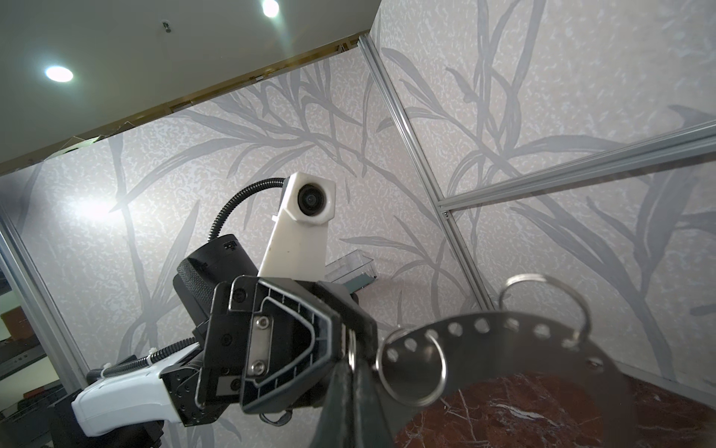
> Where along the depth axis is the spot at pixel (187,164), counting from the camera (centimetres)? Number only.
67.5
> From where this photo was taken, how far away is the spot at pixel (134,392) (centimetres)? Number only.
25.0
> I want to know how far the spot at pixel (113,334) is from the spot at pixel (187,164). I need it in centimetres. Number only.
43.2
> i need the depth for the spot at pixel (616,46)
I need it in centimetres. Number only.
34.7
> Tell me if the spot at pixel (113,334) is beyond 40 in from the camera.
nope
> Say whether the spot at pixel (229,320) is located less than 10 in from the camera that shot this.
yep
